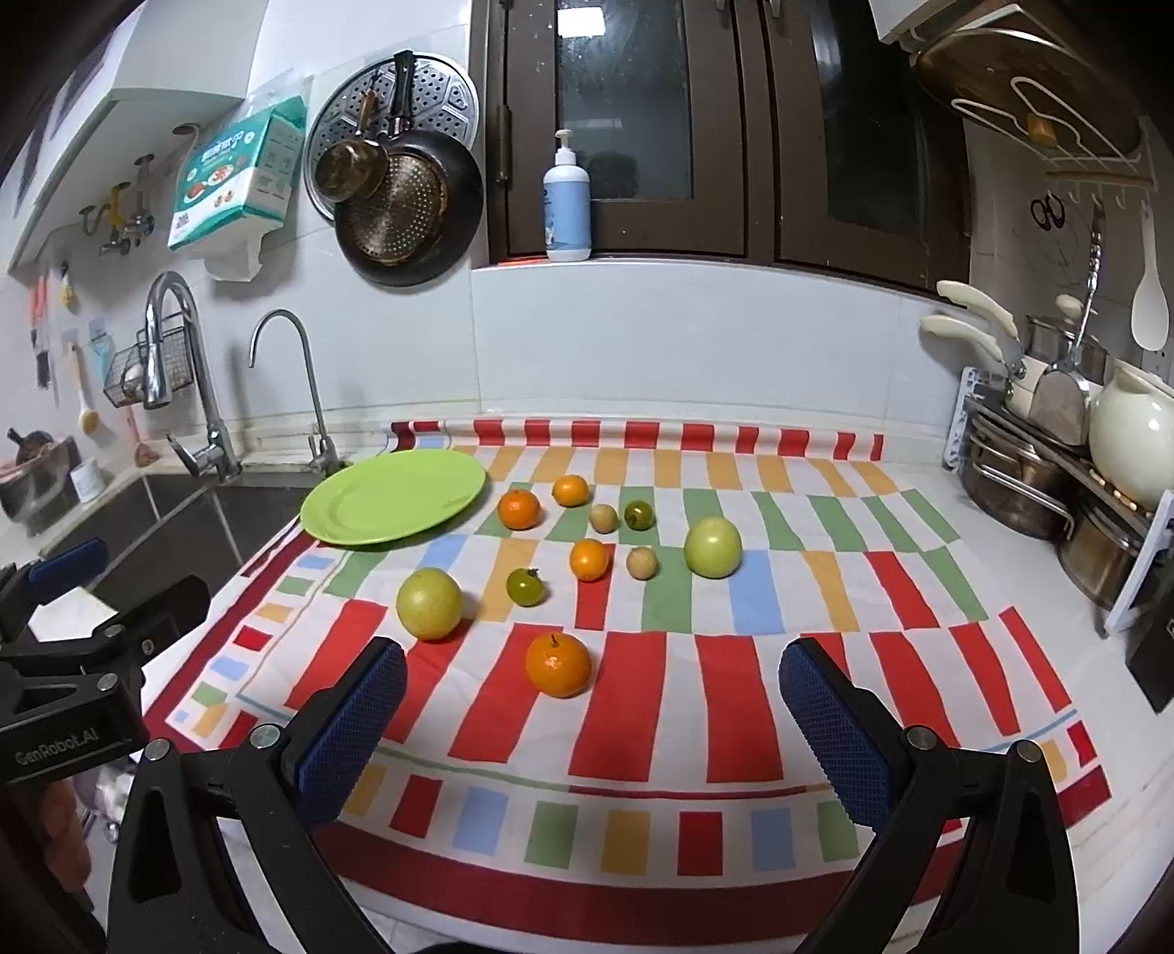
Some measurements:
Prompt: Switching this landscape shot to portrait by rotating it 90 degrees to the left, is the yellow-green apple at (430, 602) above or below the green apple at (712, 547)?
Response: below

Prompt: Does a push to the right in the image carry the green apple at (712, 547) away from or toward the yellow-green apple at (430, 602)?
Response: away from

